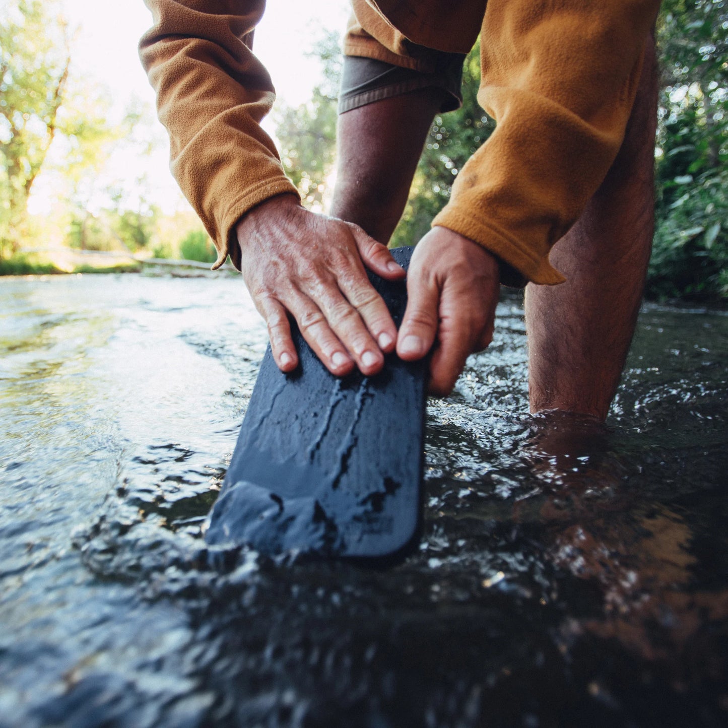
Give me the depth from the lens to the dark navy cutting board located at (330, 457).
Looks like 61.0 cm.
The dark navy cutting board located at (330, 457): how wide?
19.3 cm, roughly.
